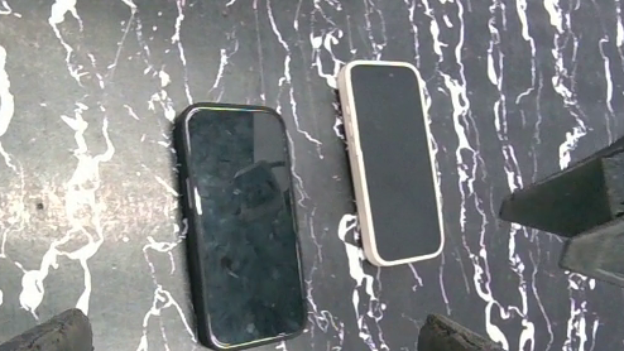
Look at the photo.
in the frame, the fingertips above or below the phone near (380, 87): below
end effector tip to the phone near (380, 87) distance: 307 mm
